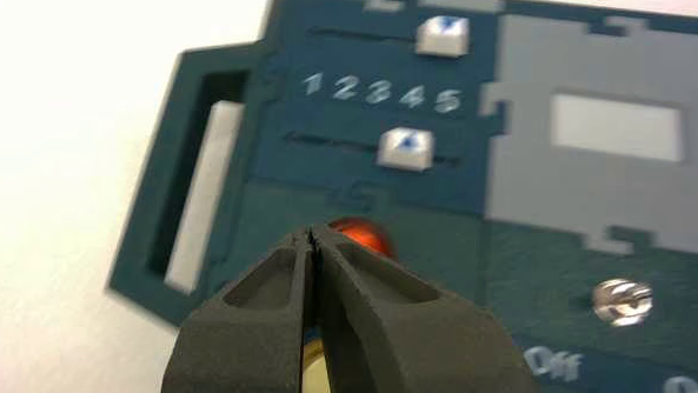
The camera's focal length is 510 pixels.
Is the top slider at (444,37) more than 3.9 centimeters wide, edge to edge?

No.

